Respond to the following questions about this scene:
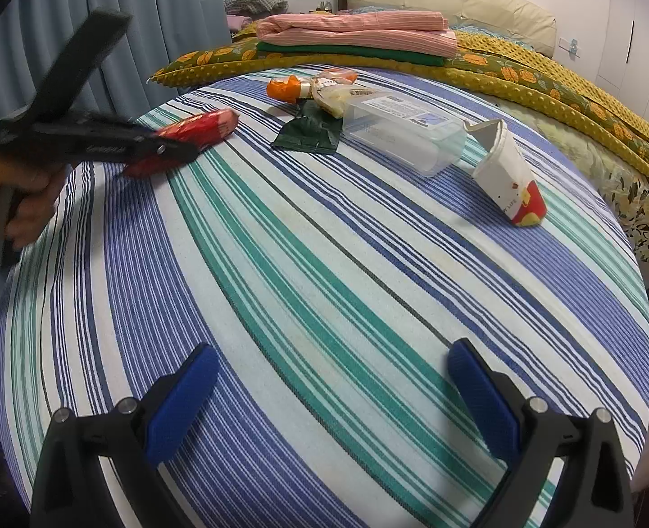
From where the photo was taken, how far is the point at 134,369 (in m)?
0.106

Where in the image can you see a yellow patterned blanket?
(556, 82)

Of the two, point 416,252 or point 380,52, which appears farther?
point 380,52

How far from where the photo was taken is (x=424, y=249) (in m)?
0.143

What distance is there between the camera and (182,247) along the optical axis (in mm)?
151

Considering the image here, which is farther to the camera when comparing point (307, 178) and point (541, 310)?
point (307, 178)

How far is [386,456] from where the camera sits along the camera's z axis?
85 mm

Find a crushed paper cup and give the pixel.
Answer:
[506,176]

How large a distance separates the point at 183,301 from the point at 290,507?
10.9cm

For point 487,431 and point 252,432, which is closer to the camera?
point 487,431

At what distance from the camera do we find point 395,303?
12.5 centimetres

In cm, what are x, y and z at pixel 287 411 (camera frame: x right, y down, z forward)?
(-1.5, 5.8, 9.7)

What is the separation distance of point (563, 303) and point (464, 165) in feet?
0.430

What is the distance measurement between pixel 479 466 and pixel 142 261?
207mm

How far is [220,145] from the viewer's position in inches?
8.77

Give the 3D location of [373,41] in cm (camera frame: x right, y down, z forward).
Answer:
(7.5, -35.6, 33.1)

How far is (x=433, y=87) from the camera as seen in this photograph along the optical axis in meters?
0.321

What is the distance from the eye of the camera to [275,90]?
9.31 inches

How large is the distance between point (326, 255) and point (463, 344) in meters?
0.079
